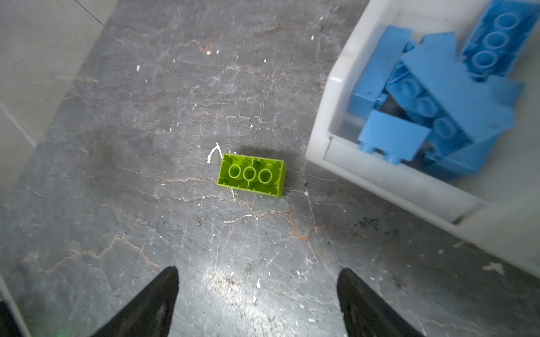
Q1. Which way — right or left — should the gripper move to back off from the blue brick at (x=389, y=134)?
A1. left

Q2. Straight-line check: does the lime green studded plastic brick at (x=250, y=173) lie within 46 millimeters of the fingertips?
A2. no

Q3. Which vertical direction in the image leads the gripper away from the blue brick at (x=389, y=134)?
A3. down

Q4. To end up at the lime green studded plastic brick at (x=250, y=173), does the blue brick at (x=389, y=134) have to move farther from the camera or closer to it?
A4. farther

